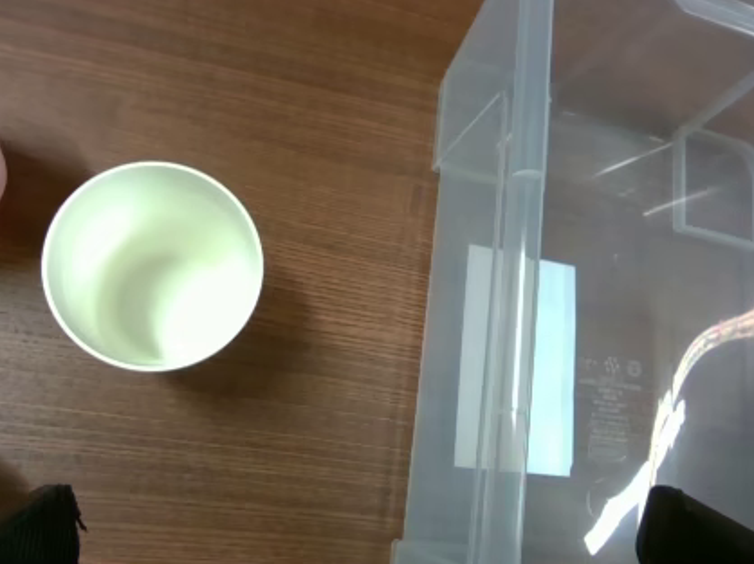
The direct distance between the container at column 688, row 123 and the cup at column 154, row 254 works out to 33.5 centimetres.
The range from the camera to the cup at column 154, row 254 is 28.7 centimetres.
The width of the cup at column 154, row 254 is 7.6 centimetres.
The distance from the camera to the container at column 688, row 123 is 37.1 centimetres.
